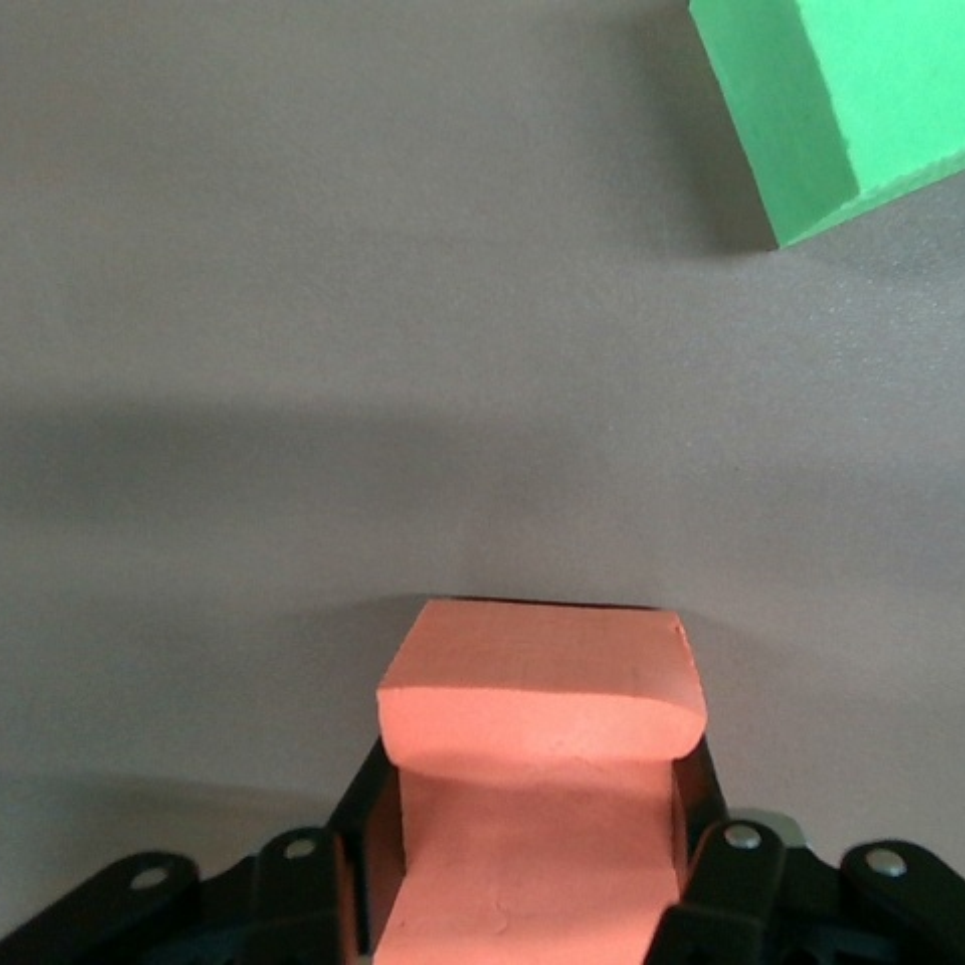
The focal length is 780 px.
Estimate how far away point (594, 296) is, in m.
0.195
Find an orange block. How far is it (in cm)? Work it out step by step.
Location: (539, 722)
Edge pixels: (402, 782), (669, 784)
Apparent span = √((669 − 402)² + (784 − 782)²) = 267 px
Physical span ≈ 4.7 cm
Distance from the camera = focal length × physical span ÷ apparent span = 780 × 4.7 ÷ 267 = 13.7 cm
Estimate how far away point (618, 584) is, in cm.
20.5
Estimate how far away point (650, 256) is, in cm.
19.4
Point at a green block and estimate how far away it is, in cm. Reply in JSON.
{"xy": [861, 101], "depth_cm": 13.3}
